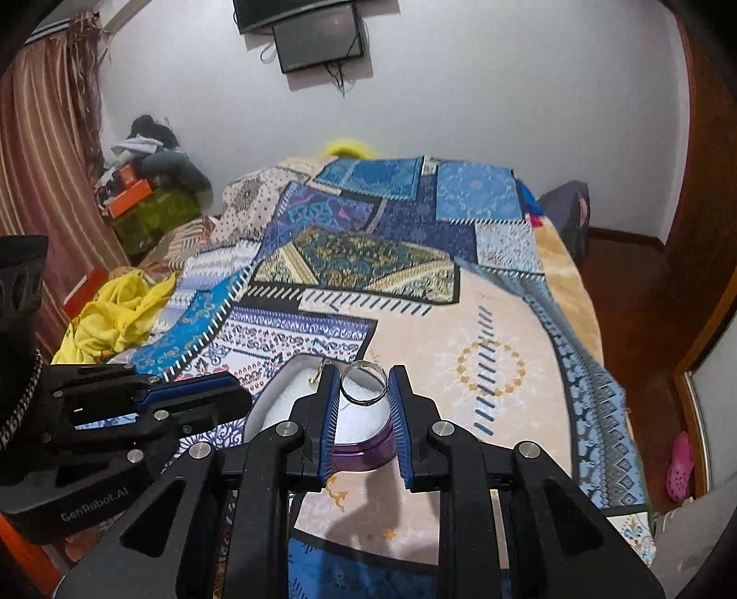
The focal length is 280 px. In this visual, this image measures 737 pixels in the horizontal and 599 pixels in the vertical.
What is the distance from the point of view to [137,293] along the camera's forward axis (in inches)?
22.86

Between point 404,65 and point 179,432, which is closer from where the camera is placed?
point 179,432

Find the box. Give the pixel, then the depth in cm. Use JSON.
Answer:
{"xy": [364, 449], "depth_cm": 14.5}

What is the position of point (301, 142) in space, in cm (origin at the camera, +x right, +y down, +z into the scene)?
(-29.0, -82.2, 125.6)

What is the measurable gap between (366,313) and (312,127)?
1295 mm

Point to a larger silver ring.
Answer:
(364, 384)

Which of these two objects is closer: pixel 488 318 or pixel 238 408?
pixel 238 408

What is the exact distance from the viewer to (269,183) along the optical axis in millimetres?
575

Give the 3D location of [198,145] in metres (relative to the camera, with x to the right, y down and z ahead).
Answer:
(-0.953, -0.945, 1.302)

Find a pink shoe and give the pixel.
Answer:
(682, 466)

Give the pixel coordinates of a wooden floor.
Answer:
[645, 300]

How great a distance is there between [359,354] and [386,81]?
50.37 inches

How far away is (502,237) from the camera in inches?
19.07

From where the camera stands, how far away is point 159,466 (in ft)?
0.23

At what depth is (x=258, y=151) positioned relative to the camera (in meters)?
1.31

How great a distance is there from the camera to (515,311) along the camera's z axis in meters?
0.24

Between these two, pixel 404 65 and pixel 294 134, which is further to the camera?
pixel 294 134

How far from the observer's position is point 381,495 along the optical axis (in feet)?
0.46

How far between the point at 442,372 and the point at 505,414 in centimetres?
5.8

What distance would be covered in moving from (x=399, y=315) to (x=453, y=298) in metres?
0.06

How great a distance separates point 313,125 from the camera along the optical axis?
1.18m
